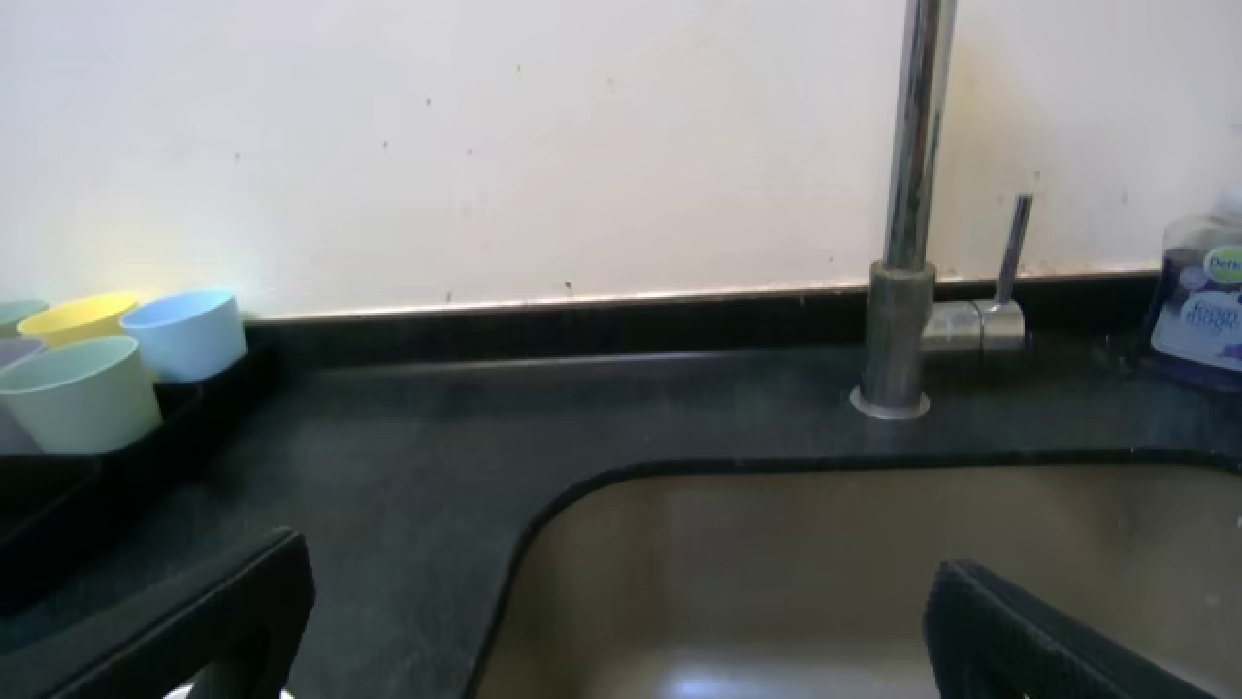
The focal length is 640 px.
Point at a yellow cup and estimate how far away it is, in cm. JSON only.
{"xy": [84, 319], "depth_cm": 49.6}
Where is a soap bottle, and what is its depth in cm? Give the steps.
Location: (1192, 329)
Edges: (1191, 216), (1191, 381)
Apparent size = 381 - 216 = 165 px
Actual size ~ 10.7 cm
Distance = focal length * actual size / apparent size = 640 * 10.7 / 165 = 41.5 cm
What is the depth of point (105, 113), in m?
0.469
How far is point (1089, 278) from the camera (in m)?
0.452
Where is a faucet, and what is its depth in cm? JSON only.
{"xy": [916, 327], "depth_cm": 37.2}
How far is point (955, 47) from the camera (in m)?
0.410
